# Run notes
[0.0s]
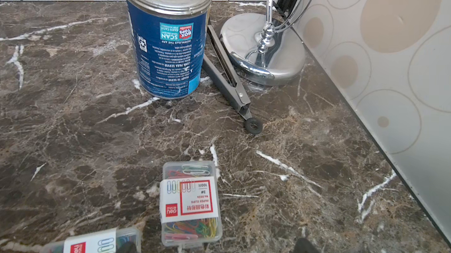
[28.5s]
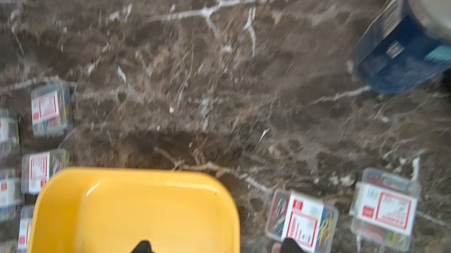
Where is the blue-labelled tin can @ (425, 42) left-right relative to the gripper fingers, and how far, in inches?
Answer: Right 6.7 inches
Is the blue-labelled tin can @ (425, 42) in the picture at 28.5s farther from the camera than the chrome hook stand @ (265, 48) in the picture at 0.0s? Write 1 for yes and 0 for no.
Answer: 0
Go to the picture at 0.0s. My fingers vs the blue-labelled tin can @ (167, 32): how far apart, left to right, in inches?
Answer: Left 1.8 inches
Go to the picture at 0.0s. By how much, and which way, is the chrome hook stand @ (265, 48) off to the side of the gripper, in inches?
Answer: Right 2.9 inches
